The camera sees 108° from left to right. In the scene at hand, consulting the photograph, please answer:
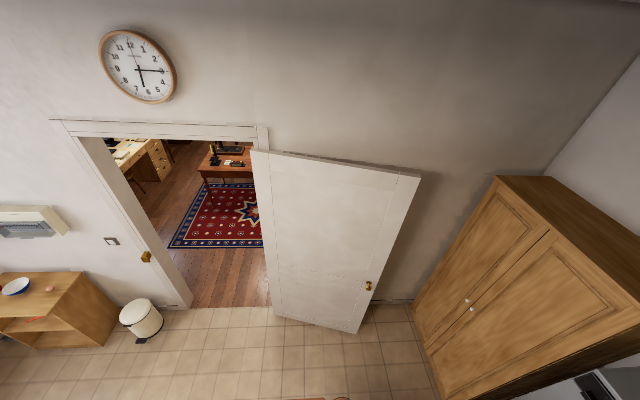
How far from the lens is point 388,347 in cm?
241.5

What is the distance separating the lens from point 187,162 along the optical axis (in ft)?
15.871

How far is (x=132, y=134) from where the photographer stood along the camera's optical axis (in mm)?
1272

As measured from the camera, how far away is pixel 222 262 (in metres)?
3.064

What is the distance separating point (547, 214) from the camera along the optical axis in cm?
124.4

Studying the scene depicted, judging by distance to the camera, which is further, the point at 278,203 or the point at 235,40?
the point at 278,203

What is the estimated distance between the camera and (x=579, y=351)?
1079mm

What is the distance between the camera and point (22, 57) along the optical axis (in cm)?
103.4

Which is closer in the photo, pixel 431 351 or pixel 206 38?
pixel 206 38

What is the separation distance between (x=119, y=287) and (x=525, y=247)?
10.805 ft

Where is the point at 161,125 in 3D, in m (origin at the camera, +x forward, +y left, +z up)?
(1.250, 0.855, 0.402)

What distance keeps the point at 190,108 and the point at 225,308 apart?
2.237 m

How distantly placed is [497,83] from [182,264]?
11.681 feet

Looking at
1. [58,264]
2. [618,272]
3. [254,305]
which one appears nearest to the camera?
[618,272]

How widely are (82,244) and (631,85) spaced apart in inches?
144.33

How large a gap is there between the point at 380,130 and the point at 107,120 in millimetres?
1488

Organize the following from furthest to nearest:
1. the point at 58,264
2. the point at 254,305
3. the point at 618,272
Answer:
the point at 254,305, the point at 58,264, the point at 618,272

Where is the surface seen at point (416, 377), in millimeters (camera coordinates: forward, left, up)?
(2231, -929, -1709)

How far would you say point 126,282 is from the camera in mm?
2192

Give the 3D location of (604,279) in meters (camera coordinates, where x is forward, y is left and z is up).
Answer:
(0.980, -1.203, -0.336)

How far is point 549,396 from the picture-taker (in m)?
1.035

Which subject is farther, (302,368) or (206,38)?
(302,368)

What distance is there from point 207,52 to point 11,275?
8.569ft
